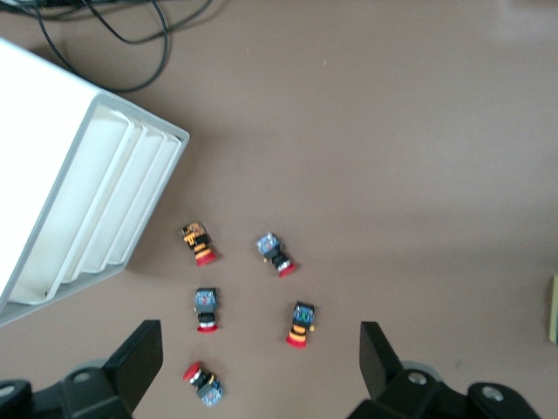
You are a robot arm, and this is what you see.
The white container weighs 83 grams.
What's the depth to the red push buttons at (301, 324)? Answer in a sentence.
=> The red push buttons at (301, 324) sit 605 millimeters from the camera.
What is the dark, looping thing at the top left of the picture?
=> It is a black cable.
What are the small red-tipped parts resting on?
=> a plain brownish-tan surface
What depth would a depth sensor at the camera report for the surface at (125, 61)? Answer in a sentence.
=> The picture puts the surface at (125, 61) at a depth of 613 millimeters.
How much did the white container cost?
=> The photo can't show what the white container cost.
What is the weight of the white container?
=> 83 grams
